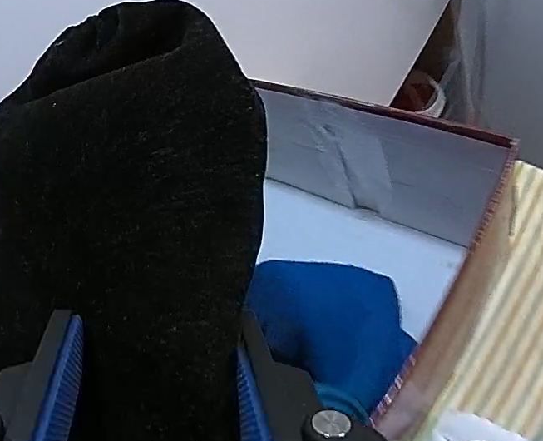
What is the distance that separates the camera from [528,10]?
552mm

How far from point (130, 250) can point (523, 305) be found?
0.218m

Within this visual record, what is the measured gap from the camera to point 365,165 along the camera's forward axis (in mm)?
269

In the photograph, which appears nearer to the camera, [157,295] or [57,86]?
[157,295]

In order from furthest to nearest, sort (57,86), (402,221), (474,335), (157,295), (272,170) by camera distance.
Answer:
(272,170)
(402,221)
(474,335)
(57,86)
(157,295)

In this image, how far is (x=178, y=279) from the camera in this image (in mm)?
112

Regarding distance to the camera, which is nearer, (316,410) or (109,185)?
(316,410)

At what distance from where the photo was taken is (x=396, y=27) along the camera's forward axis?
46.7cm

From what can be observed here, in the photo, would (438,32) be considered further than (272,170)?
Yes

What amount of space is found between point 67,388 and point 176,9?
0.373 feet

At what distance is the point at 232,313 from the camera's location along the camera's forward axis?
11.0 cm

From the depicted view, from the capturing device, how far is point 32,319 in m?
0.122

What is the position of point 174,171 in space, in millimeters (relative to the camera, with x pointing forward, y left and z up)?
(118, 23, 11)

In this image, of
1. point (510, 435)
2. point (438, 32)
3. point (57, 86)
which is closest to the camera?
point (57, 86)

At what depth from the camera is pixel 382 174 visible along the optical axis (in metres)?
0.267

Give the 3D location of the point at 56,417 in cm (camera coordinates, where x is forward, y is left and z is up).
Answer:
(8.0, 3.6, -3.6)

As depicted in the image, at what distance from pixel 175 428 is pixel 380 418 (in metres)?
0.074

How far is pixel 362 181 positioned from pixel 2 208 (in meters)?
0.201

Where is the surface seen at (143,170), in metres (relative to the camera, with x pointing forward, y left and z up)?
(0.119, 0.030, 0.012)

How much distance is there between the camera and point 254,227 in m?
0.119

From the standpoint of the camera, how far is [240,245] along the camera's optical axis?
115 millimetres

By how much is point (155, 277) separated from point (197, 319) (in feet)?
0.046

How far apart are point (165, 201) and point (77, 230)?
2.7 centimetres
